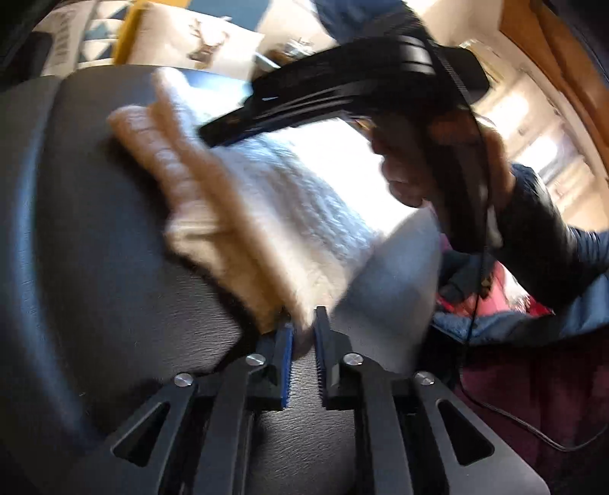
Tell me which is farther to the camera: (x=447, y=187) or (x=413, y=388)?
(x=447, y=187)

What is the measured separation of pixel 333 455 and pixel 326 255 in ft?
0.45

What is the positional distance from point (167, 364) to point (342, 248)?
15.1cm

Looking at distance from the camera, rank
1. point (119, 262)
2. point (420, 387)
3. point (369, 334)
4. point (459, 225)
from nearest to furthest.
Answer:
point (420, 387) → point (119, 262) → point (459, 225) → point (369, 334)

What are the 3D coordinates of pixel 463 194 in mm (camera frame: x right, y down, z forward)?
(89, -33, 103)

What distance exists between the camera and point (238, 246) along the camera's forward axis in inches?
4.95

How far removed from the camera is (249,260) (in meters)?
0.13

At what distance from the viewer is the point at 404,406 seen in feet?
0.21

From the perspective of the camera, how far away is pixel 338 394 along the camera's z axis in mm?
69

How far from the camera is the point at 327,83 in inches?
3.52

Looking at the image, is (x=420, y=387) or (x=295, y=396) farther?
(x=295, y=396)

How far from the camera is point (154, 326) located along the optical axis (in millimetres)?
89

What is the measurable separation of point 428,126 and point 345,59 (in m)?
0.05

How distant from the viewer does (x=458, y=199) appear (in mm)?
105

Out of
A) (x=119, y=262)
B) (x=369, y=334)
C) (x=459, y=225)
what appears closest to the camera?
(x=119, y=262)

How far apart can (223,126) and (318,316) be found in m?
0.13

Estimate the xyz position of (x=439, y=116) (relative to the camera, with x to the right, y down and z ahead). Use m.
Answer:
(0.069, -0.069, 0.087)

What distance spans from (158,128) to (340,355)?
0.600 feet

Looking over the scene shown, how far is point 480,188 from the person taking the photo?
9.7cm

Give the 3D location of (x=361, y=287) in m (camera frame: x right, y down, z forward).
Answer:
(0.051, 0.028, 0.194)

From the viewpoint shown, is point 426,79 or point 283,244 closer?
point 426,79

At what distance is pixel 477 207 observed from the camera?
0.10 meters

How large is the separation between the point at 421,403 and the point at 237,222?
119 millimetres
